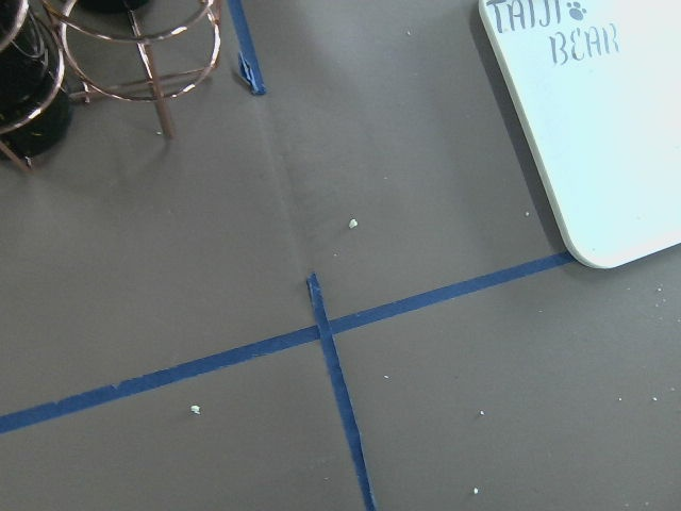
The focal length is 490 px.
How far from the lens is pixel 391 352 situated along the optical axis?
1.142 feet

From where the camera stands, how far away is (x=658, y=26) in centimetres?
47.6

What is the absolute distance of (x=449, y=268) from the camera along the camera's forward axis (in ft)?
1.221

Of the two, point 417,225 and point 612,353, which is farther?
point 612,353

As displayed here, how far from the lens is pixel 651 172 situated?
17.32 inches

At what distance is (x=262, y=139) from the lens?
0.353 metres

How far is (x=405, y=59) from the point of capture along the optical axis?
1.301 feet

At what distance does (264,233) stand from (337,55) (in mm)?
153

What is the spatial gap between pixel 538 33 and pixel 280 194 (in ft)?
0.919

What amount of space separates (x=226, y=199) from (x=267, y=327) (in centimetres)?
9.1

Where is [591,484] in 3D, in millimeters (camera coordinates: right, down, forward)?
(188, 170, 370)

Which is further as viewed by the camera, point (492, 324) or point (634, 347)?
point (634, 347)

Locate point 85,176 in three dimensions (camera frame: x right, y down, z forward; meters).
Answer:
(-0.164, -0.053, 0.318)

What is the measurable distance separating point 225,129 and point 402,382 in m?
0.217

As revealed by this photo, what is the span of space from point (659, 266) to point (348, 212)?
0.279m

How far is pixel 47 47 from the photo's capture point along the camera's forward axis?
0.875ft

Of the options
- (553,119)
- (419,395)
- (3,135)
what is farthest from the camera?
(553,119)

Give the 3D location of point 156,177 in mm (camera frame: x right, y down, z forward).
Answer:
(-122, -54, 329)

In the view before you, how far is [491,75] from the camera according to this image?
415 mm

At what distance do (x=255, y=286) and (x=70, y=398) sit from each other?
0.128m

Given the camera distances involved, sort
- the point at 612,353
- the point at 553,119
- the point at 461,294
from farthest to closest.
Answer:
the point at 553,119, the point at 612,353, the point at 461,294

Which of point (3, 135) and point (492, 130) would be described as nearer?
point (3, 135)

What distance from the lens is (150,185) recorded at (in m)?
0.327
